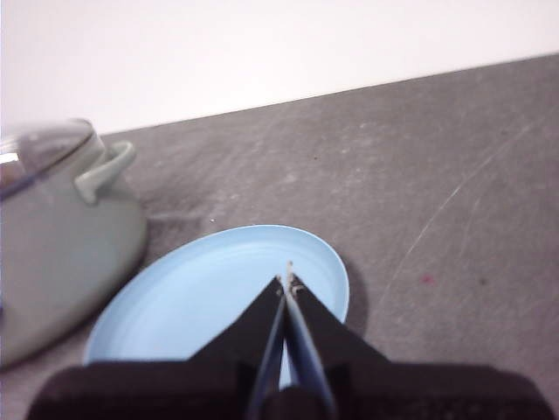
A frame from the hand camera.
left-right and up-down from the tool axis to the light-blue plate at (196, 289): Left by 7.9 cm and down by 12.0 cm.
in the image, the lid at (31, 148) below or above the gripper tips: Above.
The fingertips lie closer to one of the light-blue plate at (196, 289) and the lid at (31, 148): the light-blue plate.
